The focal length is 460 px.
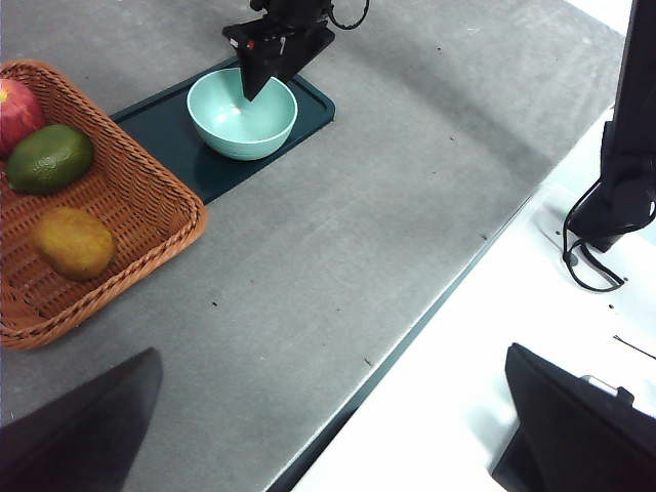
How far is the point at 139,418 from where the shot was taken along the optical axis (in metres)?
0.11

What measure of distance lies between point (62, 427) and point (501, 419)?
0.43 metres

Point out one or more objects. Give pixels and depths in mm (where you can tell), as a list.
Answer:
- golden fruit (73, 242): 400 mm
- wicker basket (132, 255)
- green fruit (49, 159): 439 mm
- desk (339, 255): 503 mm

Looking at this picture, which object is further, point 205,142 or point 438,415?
point 205,142

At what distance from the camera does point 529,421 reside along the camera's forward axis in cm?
10.9

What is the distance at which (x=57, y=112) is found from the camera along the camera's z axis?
0.50 m

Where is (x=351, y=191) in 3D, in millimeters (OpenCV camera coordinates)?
(18, -66, 555)

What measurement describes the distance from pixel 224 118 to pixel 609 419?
1.798 ft

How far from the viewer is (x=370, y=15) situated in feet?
2.49

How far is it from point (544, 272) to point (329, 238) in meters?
0.25

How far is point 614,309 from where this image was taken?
1.720 ft

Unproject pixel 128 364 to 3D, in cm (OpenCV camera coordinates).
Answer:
(-4.9, 2.8, 11.0)

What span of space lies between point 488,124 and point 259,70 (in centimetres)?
34.0

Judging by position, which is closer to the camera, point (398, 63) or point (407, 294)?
point (407, 294)

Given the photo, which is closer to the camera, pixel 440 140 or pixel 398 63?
pixel 440 140

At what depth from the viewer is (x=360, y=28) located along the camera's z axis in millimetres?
737

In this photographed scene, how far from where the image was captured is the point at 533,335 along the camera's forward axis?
491 millimetres

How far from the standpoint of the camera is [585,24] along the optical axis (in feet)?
2.85
